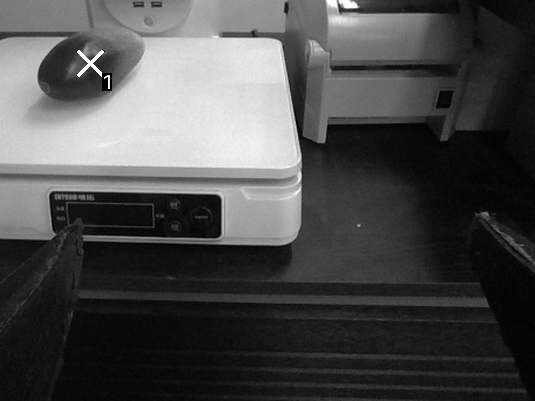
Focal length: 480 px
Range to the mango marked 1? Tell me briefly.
Roughly 41.7 centimetres.

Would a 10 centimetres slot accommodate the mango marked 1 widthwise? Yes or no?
yes

